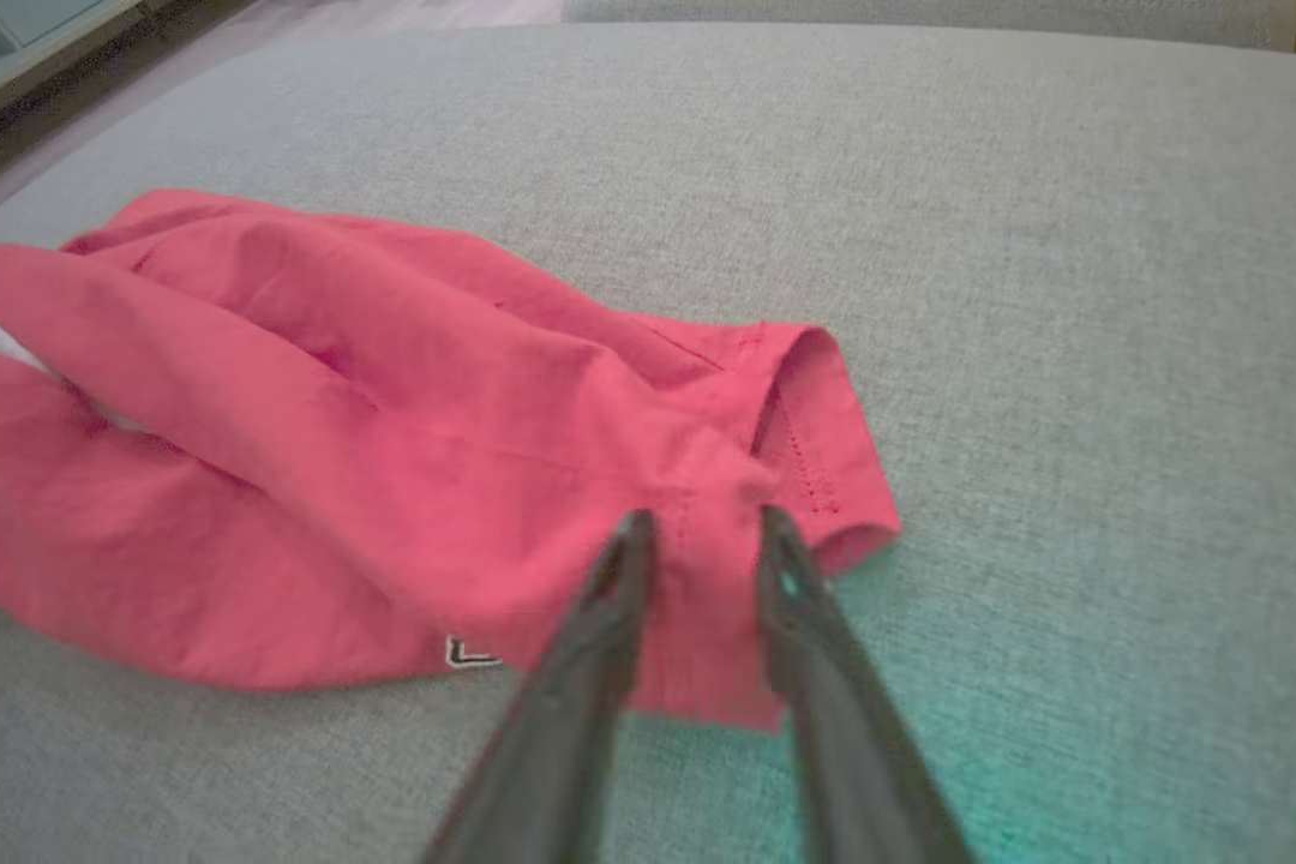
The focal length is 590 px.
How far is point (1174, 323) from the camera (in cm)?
14.3
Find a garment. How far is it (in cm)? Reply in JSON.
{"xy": [347, 445], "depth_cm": 12.7}
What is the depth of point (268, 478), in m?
0.12
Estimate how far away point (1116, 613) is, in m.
0.11
